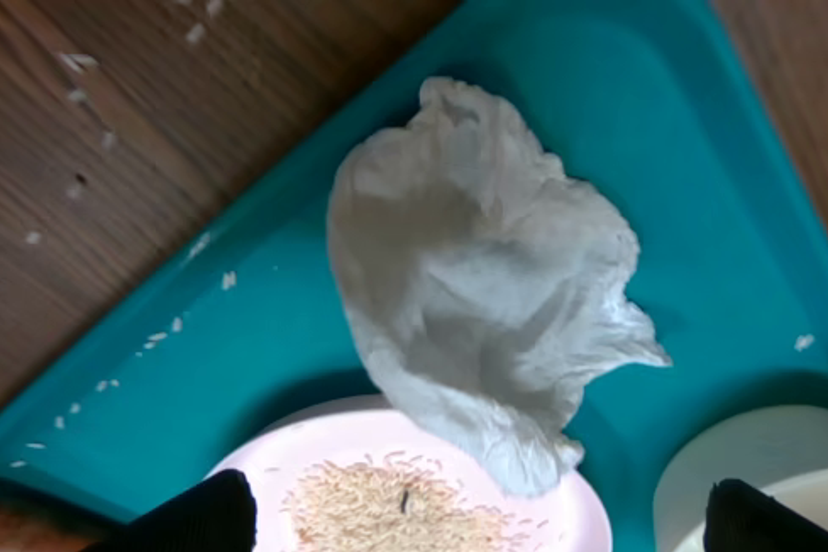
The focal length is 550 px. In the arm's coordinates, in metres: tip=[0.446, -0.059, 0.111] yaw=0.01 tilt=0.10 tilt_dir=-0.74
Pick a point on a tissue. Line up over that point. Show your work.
Tissue: pixel (483, 246)
Where the gripper would land: (459, 260)
Gap right in the image ≈ 0.008 m
Gap up in the image ≈ 0.005 m
Image right, in the arm's axes = (cos(yaw), sin(yaw)) = (cos(0.01), sin(0.01)) = (1.000, 0.010)
Image up, in the arm's axes = (-sin(yaw), cos(yaw)) = (-0.010, 1.000)
Move = gap right × image right + gap up × image up = 0.008 × (1.000, 0.010) + 0.005 × (-0.010, 1.000) = (0.008, 0.005) m
Target = tip + move = (0.446, -0.059) + (0.008, 0.005) = (0.454, -0.054) m
Length of the move = √(0.008² + 0.005²) = 0.009 m
Lined up already (within 0.02 m)? 0.009 < 0.02, so yes
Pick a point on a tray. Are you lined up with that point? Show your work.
Tray: pixel (618, 73)
Where the gripper would land: (459, 260)
Gap right in the image ≈ 0.049 m
Gap up in the image ≈ 0.057 m
Image right, in the arm's axes = (cos(yaw), sin(yaw)) = (cos(0.01), sin(0.01)) = (1.000, 0.010)
Image up, in the arm's axes = (-sin(yaw), cos(yaw)) = (-0.010, 1.000)
Move = gap right × image right + gap up × image up = 0.049 × (1.000, 0.010) + 0.057 × (-0.010, 1.000) = (0.048, 0.057) m
Target = tip + move = (0.446, -0.059) + (0.048, 0.057) = (0.494, -0.002) m
Length of the move = √(0.048² + 0.057²) = 0.075 m
Lined up (within 0.02 m)? 0.075 ≥ 0.02, so no
